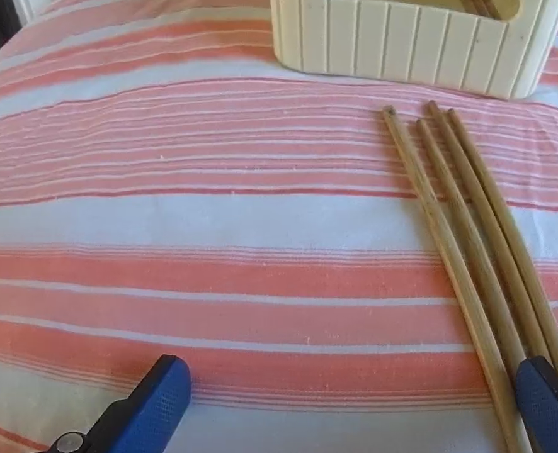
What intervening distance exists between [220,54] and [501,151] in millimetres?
173

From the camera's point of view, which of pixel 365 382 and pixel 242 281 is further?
pixel 242 281

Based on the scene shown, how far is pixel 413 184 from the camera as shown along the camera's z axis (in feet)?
0.49

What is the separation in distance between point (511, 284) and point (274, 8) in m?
0.18

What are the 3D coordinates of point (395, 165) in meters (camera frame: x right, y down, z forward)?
(0.049, -0.026, 0.158)

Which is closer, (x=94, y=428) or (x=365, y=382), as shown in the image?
(x=94, y=428)

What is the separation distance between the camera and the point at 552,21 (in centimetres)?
14.0

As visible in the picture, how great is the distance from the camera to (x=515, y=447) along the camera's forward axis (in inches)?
3.37

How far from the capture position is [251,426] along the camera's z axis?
4.08 inches

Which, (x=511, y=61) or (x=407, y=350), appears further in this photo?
(x=511, y=61)

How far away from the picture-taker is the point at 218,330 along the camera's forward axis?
0.403ft

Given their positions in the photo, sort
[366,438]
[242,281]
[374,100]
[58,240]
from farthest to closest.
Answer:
[374,100] → [58,240] → [242,281] → [366,438]

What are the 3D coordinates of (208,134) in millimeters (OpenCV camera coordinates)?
(-35, -44, 180)

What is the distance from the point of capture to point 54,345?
0.408 feet

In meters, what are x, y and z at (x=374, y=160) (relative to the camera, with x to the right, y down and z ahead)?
(0.040, -0.028, 0.160)

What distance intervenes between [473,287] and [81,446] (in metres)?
0.12

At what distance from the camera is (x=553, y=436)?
66 millimetres

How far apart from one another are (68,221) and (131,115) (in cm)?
7.1

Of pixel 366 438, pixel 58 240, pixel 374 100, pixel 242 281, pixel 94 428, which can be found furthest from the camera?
pixel 374 100

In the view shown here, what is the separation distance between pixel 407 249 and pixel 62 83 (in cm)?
25.6

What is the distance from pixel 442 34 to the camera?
0.543 feet

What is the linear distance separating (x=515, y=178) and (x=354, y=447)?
132 mm

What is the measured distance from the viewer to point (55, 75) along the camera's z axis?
0.25 metres
